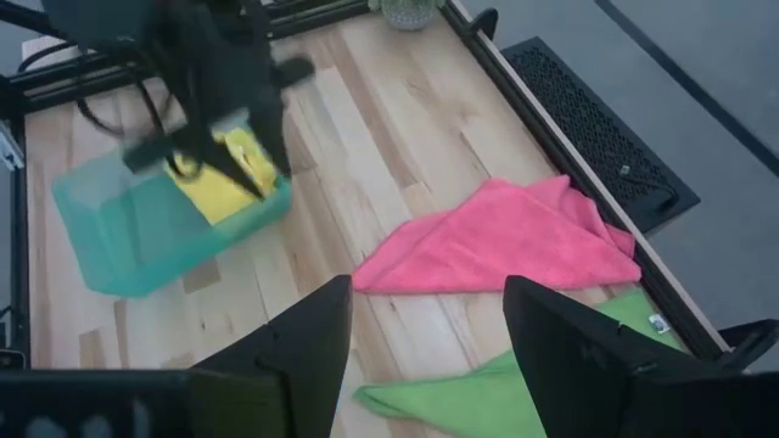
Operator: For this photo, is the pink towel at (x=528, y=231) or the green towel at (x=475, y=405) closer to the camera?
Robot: The green towel.
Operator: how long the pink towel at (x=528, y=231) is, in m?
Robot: 0.298 meters.
